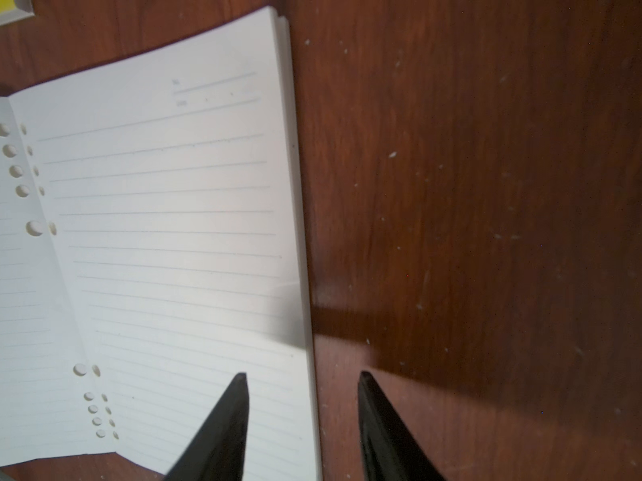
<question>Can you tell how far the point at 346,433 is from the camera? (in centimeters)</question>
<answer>11.7</answer>
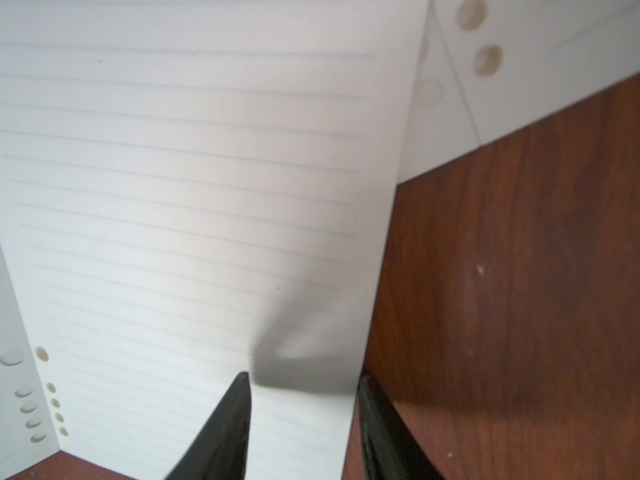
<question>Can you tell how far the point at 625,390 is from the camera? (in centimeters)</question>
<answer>7.8</answer>
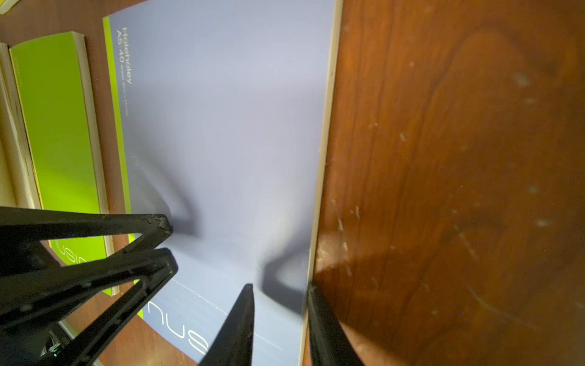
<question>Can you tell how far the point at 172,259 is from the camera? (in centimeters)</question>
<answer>11.5</answer>
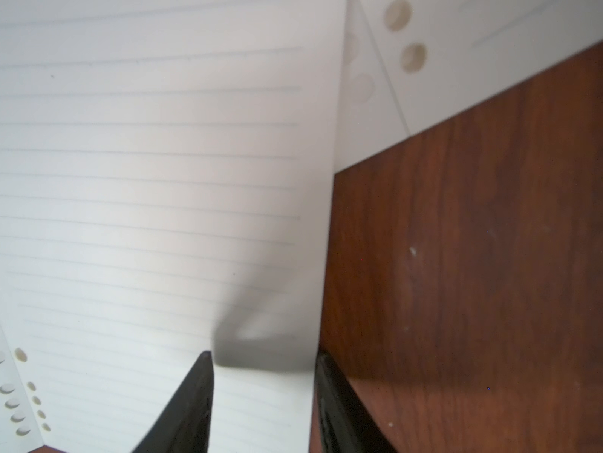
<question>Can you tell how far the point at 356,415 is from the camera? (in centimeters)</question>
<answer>6.8</answer>
